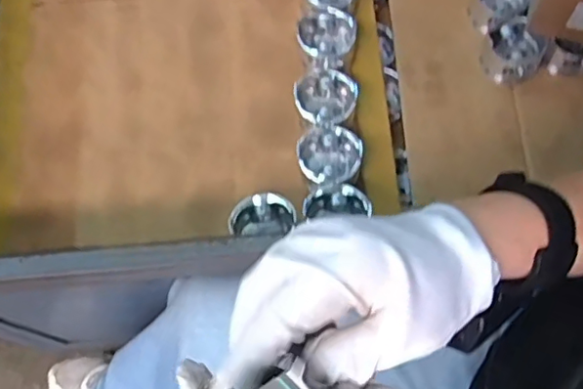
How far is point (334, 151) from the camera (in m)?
0.677
